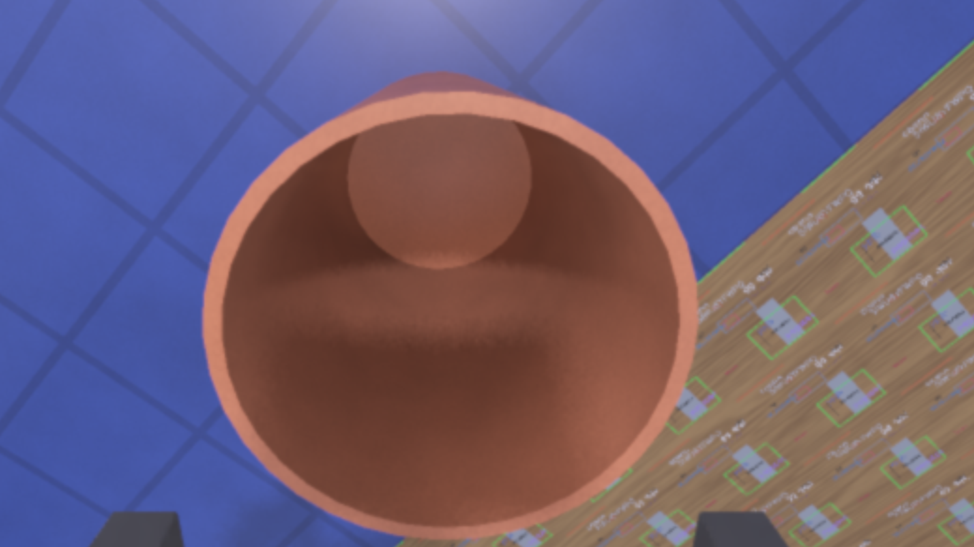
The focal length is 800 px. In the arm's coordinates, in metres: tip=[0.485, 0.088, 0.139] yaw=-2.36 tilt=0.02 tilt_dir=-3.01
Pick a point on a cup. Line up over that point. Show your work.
Cup: pixel (450, 311)
Going straight down, the gripper lands at: (430, 237)
Offset right in the image ≈ 0.005 m
Offset up in the image ≈ -0.012 m
Image right, in the arm's axes = (cos(yaw), sin(yaw)) = (cos(-2.36), sin(-2.36)) = (-0.710, -0.704)
Image up, in the arm's axes = (-sin(yaw), cos(yaw)) = (0.704, -0.710)
Move = offset right × image right + offset up × image up = 0.005 × (-0.710, -0.704) + (-0.012) × (0.704, -0.710) = (-0.012, 0.005) m
Goal = tip + move = (0.485, 0.088) + (-0.012, 0.005) = (0.473, 0.093) m
Length of the move = √((-0.012)² + 0.005²) = 0.013 m
Lined up before moving (within 0.02 m)? 0.013 < 0.02, so yes
